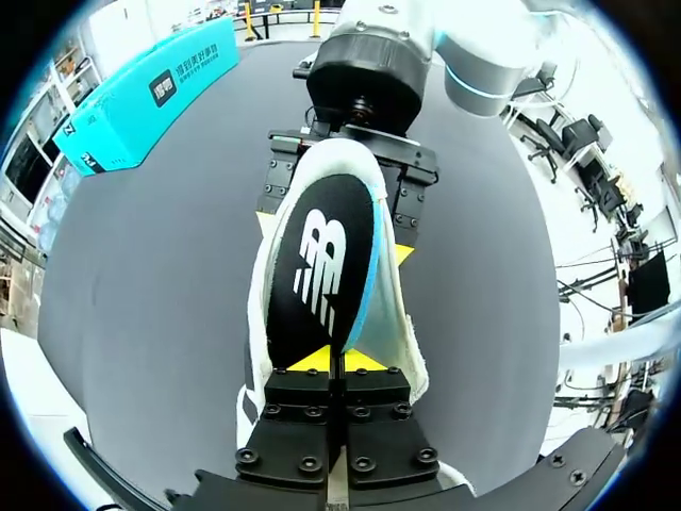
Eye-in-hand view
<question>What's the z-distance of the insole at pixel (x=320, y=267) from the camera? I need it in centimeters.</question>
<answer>11 centimeters</answer>
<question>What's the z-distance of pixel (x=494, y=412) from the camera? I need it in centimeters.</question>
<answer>16 centimeters</answer>
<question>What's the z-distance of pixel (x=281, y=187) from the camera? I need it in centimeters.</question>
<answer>16 centimeters</answer>
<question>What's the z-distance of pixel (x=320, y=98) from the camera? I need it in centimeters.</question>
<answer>11 centimeters</answer>
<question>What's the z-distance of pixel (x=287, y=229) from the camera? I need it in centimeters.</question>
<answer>11 centimeters</answer>
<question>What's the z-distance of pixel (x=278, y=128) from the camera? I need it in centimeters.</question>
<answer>27 centimeters</answer>
